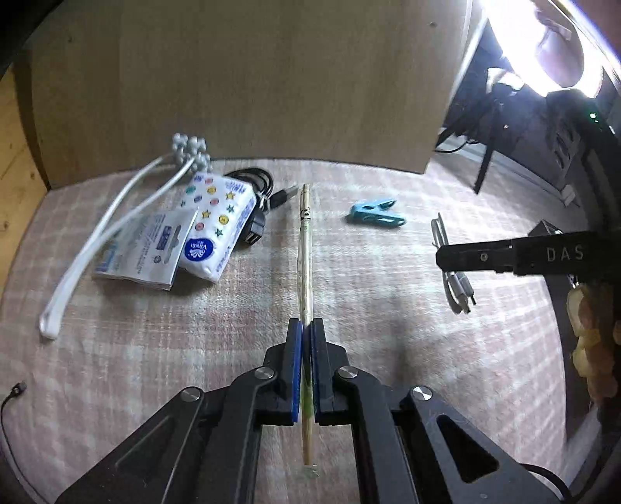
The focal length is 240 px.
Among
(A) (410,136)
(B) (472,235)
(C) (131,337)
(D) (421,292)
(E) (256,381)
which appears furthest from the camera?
(A) (410,136)

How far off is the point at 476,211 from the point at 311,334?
275mm

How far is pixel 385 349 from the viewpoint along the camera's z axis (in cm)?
15.4

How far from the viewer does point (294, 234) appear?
0.665 ft

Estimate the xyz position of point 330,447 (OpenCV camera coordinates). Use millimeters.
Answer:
(15, 118, 115)

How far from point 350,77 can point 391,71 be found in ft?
0.169

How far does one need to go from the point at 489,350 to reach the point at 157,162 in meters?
0.368

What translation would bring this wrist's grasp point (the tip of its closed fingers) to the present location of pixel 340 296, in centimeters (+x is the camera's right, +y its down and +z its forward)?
(2.6, -0.8, 4.3)

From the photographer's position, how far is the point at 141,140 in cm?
21.2

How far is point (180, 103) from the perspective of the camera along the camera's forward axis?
19.5 cm

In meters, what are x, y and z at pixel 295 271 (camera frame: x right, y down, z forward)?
(-0.008, 0.009, 0.183)

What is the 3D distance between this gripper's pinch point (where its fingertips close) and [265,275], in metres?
0.061

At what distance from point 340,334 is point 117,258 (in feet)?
0.589

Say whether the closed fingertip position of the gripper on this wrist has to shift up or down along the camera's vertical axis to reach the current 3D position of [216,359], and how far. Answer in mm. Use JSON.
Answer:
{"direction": "down", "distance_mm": 31}

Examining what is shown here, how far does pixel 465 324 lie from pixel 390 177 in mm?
185

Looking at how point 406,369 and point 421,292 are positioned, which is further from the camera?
point 421,292

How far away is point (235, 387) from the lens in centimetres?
6.6

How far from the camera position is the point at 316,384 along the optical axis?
73 millimetres

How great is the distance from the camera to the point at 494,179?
31.6cm

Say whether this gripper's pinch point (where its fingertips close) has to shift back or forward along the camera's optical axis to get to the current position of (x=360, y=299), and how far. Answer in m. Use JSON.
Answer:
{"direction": "forward", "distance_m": 0.044}

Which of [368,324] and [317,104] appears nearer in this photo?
[368,324]

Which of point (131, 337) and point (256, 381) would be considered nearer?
point (256, 381)

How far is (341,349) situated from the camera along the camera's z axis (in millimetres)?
94

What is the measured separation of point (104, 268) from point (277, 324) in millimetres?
148

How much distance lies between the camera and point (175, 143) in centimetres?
19.2

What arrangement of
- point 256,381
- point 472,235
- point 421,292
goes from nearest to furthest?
1. point 256,381
2. point 421,292
3. point 472,235

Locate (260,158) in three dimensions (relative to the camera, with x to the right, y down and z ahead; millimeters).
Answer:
(-54, -118, 257)
